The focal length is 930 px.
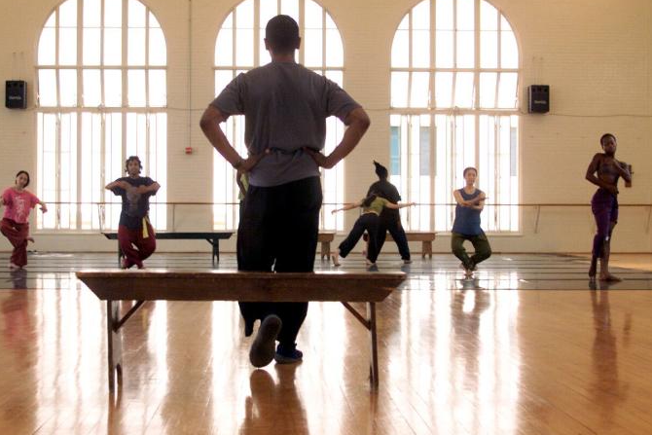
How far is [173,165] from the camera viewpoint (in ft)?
61.0

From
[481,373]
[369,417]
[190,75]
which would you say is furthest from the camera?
[190,75]

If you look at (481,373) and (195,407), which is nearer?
(195,407)

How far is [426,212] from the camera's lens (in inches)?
750

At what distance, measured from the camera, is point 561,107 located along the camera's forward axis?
19.1 m

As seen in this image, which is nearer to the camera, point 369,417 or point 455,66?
point 369,417

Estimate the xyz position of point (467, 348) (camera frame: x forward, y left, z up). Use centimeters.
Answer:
(499, -75, -70)

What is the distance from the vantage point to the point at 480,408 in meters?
3.38

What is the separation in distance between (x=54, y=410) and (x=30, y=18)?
16687mm

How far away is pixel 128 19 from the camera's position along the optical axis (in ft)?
61.1

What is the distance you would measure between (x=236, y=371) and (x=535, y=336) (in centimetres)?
211

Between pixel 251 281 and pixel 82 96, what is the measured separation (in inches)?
634

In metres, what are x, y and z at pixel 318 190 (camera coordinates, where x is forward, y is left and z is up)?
(3.93, 0.03, 0.11)

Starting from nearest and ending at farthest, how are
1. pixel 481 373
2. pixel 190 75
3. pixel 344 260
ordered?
1. pixel 481 373
2. pixel 344 260
3. pixel 190 75

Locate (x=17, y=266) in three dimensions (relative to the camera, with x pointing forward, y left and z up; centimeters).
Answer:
(1258, 421, -66)

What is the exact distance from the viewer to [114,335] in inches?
154

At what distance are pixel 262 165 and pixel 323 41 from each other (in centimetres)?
1538

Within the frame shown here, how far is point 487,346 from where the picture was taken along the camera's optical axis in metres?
5.06

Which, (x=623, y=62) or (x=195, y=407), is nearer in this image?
(x=195, y=407)

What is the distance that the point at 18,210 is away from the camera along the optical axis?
12.8 metres

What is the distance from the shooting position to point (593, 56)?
19.3 metres

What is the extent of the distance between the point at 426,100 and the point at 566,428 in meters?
16.5

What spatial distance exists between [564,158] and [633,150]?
4.76 ft
